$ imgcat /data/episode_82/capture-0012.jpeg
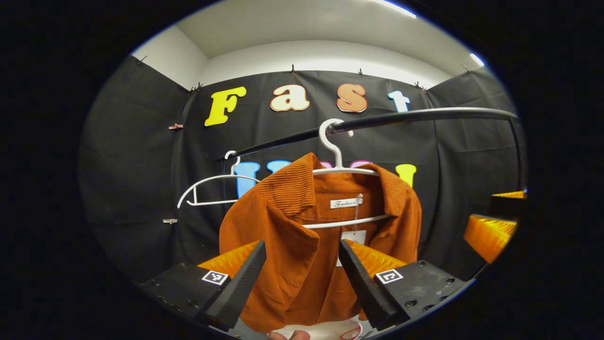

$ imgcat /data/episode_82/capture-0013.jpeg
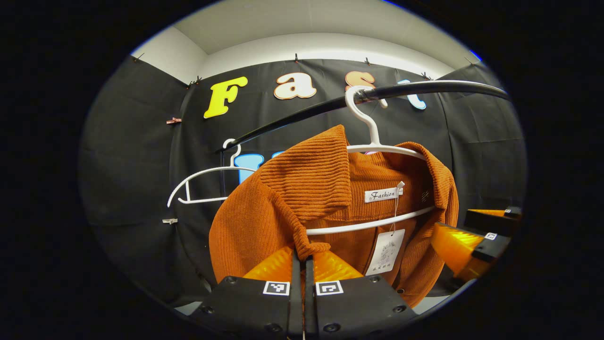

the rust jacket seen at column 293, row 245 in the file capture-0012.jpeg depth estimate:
202 mm
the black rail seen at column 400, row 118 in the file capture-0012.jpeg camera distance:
155 mm
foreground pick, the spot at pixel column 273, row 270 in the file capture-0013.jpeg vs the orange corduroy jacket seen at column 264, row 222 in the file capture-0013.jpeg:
the spot at pixel column 273, row 270 in the file capture-0013.jpeg
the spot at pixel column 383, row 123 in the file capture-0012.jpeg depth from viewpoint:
178 mm
